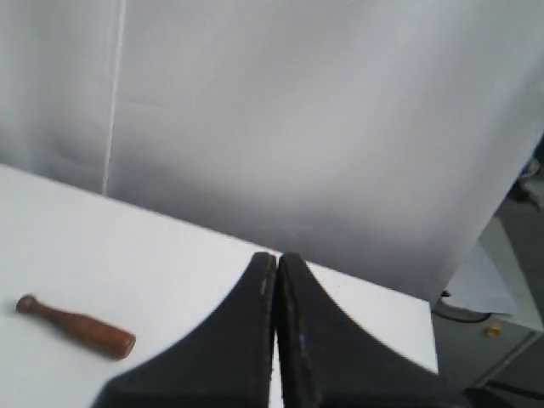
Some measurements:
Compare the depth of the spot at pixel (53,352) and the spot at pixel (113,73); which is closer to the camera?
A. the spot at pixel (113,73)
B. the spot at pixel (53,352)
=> B. the spot at pixel (53,352)
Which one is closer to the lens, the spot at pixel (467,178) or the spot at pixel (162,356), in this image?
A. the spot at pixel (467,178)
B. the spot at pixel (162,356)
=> B. the spot at pixel (162,356)
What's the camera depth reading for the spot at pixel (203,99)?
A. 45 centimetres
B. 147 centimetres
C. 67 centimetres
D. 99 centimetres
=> C. 67 centimetres
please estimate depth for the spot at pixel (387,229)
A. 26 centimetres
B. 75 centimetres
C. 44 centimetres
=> B. 75 centimetres
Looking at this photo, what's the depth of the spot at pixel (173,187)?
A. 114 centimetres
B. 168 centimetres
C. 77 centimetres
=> C. 77 centimetres
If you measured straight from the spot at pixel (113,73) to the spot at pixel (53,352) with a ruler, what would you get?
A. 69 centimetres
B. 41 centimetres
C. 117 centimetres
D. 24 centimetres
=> B. 41 centimetres
